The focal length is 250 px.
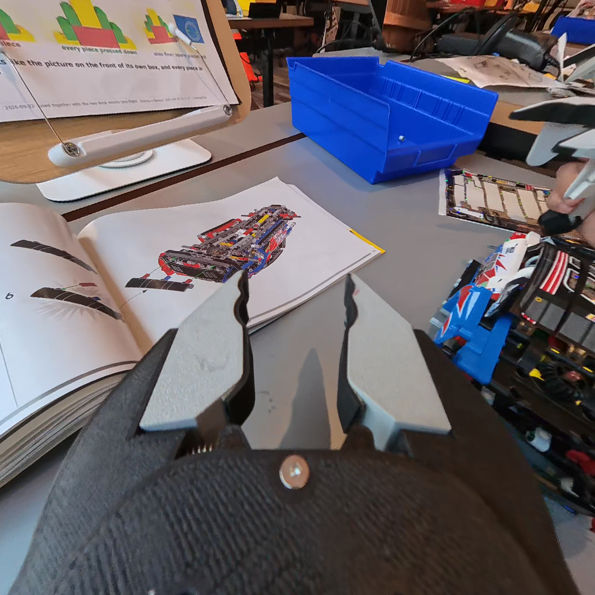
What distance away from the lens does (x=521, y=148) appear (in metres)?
0.461

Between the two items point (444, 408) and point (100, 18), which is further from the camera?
point (100, 18)

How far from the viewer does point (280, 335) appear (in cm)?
20.8

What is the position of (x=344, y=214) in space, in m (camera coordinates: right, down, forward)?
(0.062, -0.109, 0.327)

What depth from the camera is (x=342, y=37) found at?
9.325 feet

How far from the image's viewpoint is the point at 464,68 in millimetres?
488

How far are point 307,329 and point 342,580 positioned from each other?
0.176 m

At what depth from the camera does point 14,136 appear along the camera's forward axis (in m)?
0.213

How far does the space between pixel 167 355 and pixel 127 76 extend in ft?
1.101

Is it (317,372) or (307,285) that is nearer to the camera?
(317,372)

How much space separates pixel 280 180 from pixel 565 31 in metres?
2.616

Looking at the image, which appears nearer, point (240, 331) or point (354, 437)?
point (354, 437)

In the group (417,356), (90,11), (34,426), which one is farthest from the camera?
(90,11)

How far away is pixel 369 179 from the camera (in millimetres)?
380

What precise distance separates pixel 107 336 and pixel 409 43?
0.965 meters

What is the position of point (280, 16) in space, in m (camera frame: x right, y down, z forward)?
(-0.108, -1.797, 1.599)

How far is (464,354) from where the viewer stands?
0.148 metres

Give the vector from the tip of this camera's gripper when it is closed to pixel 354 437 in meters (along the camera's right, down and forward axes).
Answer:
(0.014, 0.048, -0.094)

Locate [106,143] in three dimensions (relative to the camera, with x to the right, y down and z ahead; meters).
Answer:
(-0.186, -0.149, 0.242)

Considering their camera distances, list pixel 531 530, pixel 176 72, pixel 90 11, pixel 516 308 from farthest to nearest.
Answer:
pixel 176 72 → pixel 90 11 → pixel 516 308 → pixel 531 530

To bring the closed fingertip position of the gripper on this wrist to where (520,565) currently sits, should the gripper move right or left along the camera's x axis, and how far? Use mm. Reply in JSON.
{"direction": "right", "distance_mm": 36}

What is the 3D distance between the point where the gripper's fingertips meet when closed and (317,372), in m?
0.083

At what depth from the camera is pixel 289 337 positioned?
0.682 feet

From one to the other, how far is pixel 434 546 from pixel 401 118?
2.080 feet

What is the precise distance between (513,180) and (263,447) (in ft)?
1.794

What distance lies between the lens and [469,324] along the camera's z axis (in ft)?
0.533

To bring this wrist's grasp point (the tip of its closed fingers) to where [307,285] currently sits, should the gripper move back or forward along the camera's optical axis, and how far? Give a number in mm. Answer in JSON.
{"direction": "forward", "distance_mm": 90}
